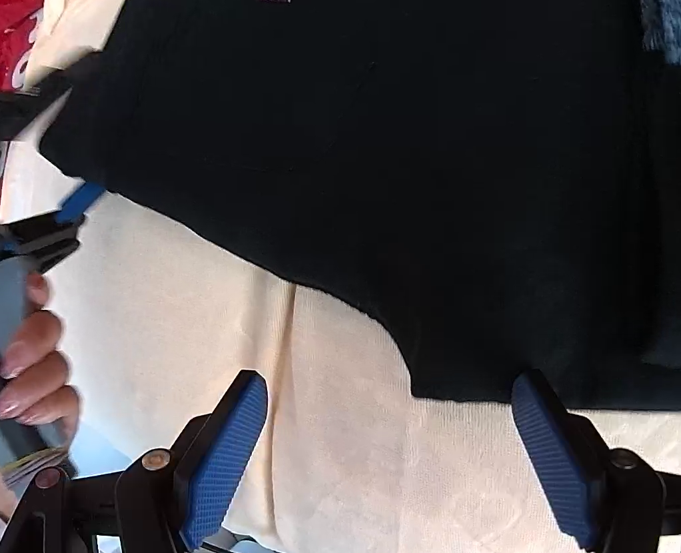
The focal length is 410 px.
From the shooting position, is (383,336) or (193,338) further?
(193,338)

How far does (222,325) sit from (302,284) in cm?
7.2

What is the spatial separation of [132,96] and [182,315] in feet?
0.47

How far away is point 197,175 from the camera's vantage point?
19.9cm

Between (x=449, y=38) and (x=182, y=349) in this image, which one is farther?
(x=182, y=349)

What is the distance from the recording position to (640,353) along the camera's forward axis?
92 mm

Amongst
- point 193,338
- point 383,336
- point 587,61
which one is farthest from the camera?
point 193,338

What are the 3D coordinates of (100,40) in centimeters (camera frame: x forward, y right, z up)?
(27.8, -22.3, 20.4)

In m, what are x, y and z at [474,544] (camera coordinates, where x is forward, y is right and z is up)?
(0.149, 0.055, -0.121)

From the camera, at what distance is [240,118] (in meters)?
0.18

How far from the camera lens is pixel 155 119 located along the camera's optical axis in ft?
0.69

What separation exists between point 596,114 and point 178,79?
0.21 metres

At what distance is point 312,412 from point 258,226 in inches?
3.62

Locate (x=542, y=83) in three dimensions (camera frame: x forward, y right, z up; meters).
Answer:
(0.115, 0.065, 0.065)

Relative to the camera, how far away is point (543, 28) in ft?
0.36

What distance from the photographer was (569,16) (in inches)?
4.13

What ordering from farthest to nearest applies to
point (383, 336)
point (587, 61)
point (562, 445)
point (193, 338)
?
point (193, 338) > point (383, 336) > point (587, 61) > point (562, 445)

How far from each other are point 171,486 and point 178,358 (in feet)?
0.65

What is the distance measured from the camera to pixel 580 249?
11.1 cm

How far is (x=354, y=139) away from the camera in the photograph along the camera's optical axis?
0.517 feet

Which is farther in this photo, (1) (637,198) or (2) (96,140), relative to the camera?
(2) (96,140)

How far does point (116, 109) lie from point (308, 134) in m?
0.15

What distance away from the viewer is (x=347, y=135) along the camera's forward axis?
0.16m
